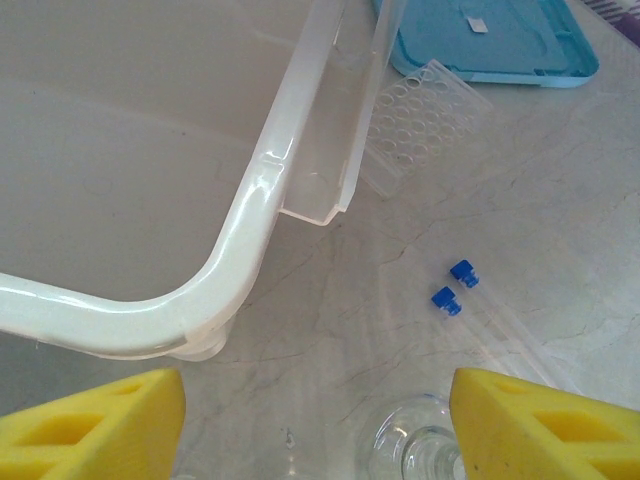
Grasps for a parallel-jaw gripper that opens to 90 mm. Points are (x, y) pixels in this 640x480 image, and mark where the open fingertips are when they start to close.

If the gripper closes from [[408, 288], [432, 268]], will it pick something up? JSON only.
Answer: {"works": false, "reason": "misses"}

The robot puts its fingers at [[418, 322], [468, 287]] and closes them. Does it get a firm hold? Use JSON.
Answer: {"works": false, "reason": "blocked"}

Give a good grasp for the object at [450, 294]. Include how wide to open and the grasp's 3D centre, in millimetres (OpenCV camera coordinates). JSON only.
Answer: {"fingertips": [[431, 281], [457, 328]], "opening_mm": 39, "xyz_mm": [98, 48, 295]}

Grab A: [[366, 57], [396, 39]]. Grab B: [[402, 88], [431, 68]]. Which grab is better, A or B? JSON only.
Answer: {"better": "B", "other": "misses"}

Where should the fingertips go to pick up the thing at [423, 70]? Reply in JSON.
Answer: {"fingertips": [[407, 67], [454, 109]]}

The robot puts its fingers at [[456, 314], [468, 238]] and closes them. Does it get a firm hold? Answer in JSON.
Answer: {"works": false, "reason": "blocked"}

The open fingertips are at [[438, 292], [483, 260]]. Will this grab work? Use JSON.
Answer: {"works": false, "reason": "blocked"}

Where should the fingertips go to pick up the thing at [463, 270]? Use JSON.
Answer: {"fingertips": [[422, 256], [503, 292]]}

